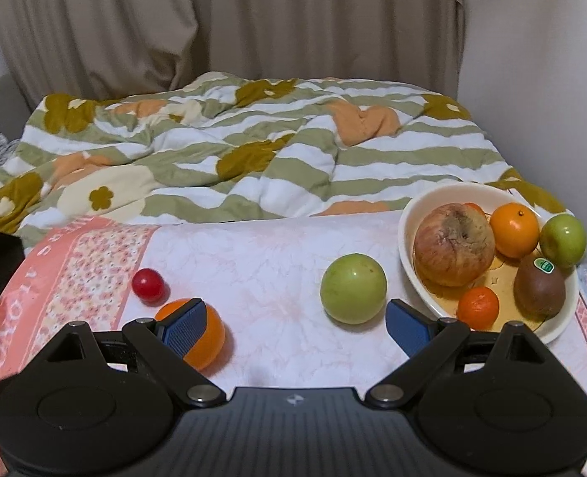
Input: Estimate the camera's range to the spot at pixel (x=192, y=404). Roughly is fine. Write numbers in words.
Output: Fifty-six millimetres.
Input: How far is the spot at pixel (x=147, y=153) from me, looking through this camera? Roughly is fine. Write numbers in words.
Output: Eight hundred thirty-one millimetres.
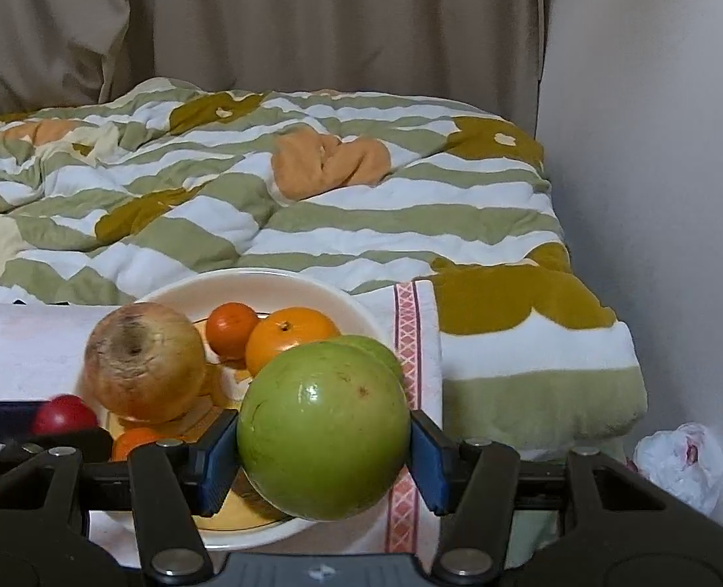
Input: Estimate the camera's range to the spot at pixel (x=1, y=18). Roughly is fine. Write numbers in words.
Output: Nine hundred eighty-seven millimetres.
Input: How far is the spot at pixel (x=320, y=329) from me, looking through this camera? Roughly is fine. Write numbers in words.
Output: Two hundred seventy-five millimetres.
